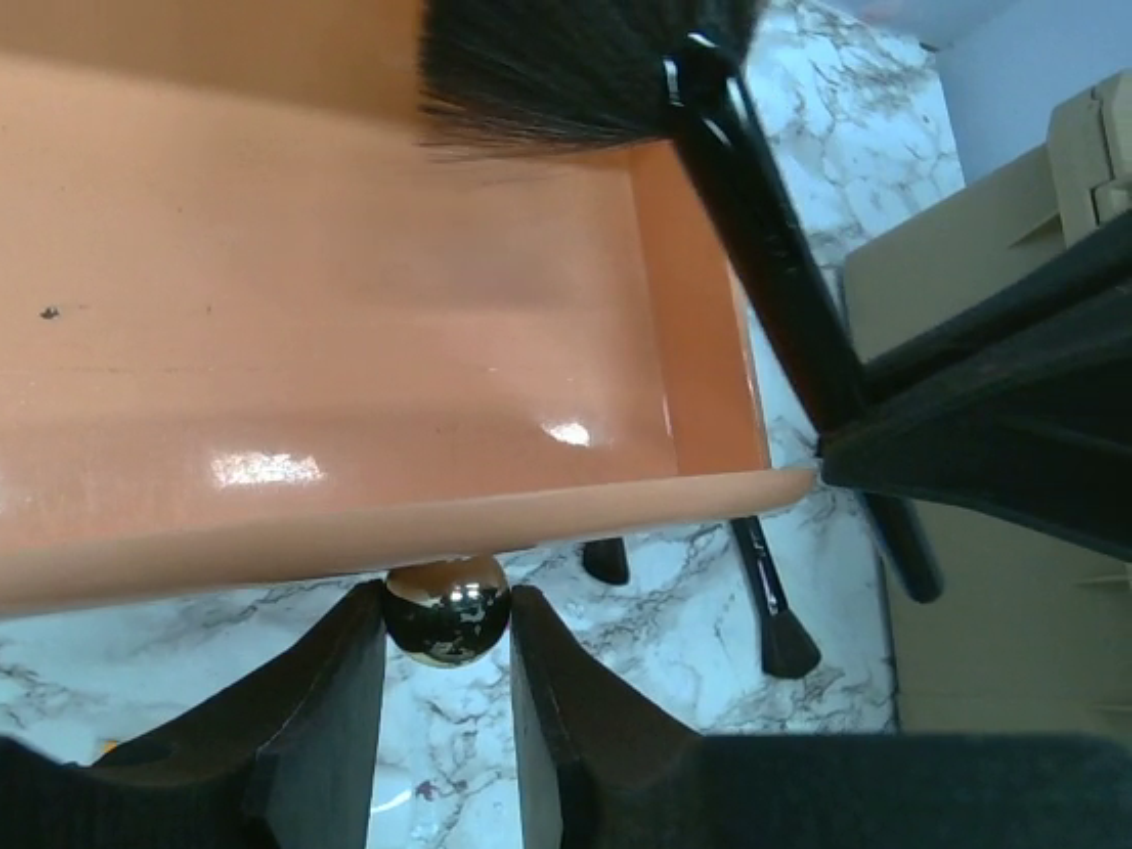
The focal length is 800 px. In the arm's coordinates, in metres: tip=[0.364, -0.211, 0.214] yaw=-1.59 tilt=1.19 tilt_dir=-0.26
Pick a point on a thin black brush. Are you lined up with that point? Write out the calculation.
Thin black brush: at (789, 653)
Spot straight below the gripper: (207, 656)
Gap right in the image: about 0.327 m
Gap up in the image: about 0.012 m
Image right, in the arm's axes = (cos(yaw), sin(yaw)) = (cos(-1.59), sin(-1.59)) = (-0.019, -1.000)
Image up, in the arm's axes = (-sin(yaw), cos(yaw)) = (1.000, -0.019)
Move = gap right * image right + gap up * image up = 0.327 * (-0.019, -1.000) + 0.012 * (1.000, -0.019) = (0.006, -0.327) m
Goal = tip + move = (0.364, -0.211) + (0.006, -0.327) = (0.370, -0.538) m
Distance to move = sqrt(0.006^2 + (-0.327)^2) = 0.327 m
Lined up (within 0.02 m)? 0.327 >= 0.02, so no
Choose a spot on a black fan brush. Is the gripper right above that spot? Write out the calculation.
Black fan brush: at (525, 76)
Spot straight below the gripper: (207, 656)
Gap right in the image: about -0.014 m (measured in the arm's xy plane; from this camera angle, the point appears right of the landing spot)
Gap up in the image: about 0.074 m
Image right, in the arm's axes = (cos(yaw), sin(yaw)) = (cos(-1.59), sin(-1.59)) = (-0.019, -1.000)
Image up, in the arm's axes = (-sin(yaw), cos(yaw)) = (1.000, -0.019)
Move = gap right * image right + gap up * image up = -0.014 * (-0.019, -1.000) + 0.074 * (1.000, -0.019) = (0.074, 0.013) m
Goal = tip + move = (0.364, -0.211) + (0.074, 0.013) = (0.438, -0.198) m
Distance to move = sqrt(0.074^2 + 0.013^2) = 0.075 m
Lined up (within 0.02 m)? 0.075 >= 0.02, so no
